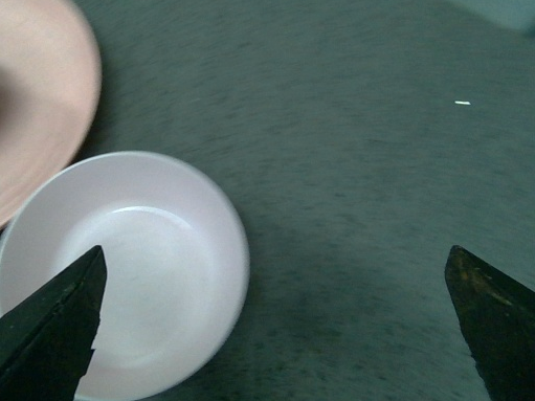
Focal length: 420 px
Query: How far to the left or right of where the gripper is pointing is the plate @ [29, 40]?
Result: Left: 158 mm
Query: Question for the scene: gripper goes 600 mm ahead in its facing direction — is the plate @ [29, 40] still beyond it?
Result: No
